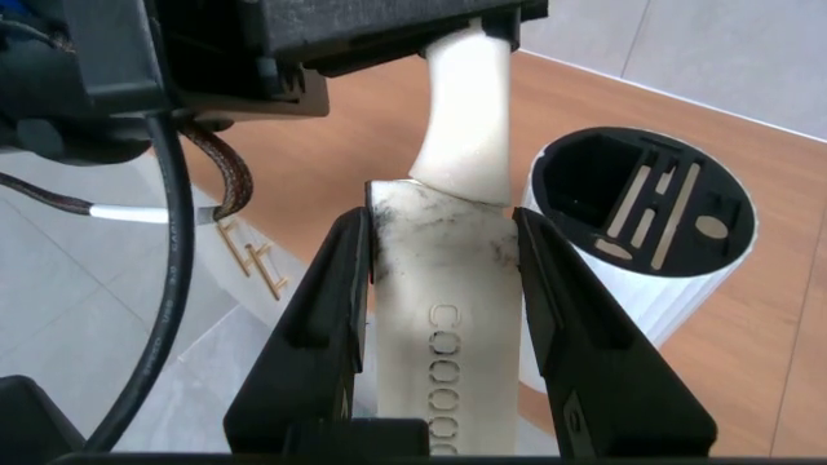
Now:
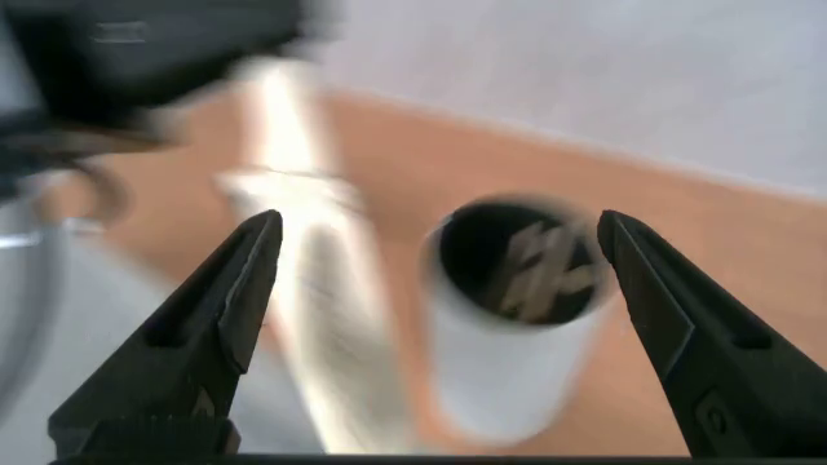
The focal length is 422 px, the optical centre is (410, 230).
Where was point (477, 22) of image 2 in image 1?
out of view
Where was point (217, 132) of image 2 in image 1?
hidden
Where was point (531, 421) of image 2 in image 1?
hidden
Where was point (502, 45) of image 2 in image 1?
out of view
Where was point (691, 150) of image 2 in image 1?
[820, 104]
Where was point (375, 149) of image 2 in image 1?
hidden
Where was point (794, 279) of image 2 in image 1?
out of view
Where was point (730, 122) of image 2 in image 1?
out of view
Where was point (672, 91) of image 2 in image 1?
[819, 26]
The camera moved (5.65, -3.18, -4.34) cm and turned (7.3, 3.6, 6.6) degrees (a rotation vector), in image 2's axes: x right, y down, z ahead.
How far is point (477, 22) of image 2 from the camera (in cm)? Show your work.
In image 1: out of view, so can't triangulate
Estimated depth: about 73.2 cm
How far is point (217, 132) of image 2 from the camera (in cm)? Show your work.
In image 1: hidden, so can't triangulate
Estimated depth: about 101.3 cm
